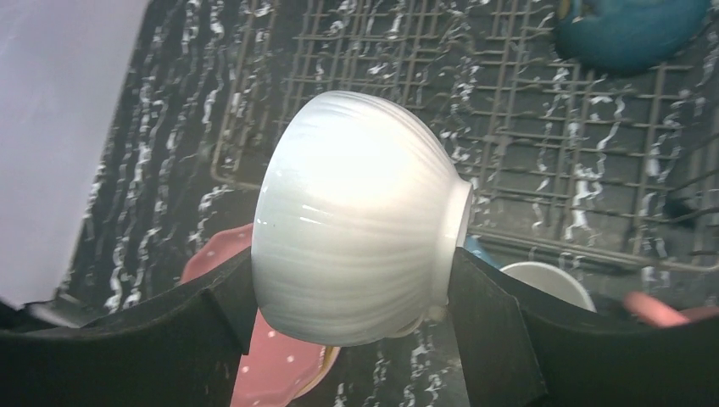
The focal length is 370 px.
Left/right direction to push the pink dotted plate at <286, 365> to the dish rack at <582, 150>: right.
For the dish rack at <582, 150> to get to the white bowl at <365, 201>, it must be dragged across the image to the left.
Vertical direction in the photo, the pink dotted plate at <286, 365> to the white bowl at <365, 201>: up.
In distance from the camera, the white bowl at <365, 201> compared with the dish rack at <582, 150> is closer.
In distance from the camera, the white bowl at <365, 201> compared with the pink dotted plate at <286, 365> is closer.
In this shot, the vertical image direction of the dish rack at <582, 150> with respect to the pink dotted plate at <286, 365> is up.
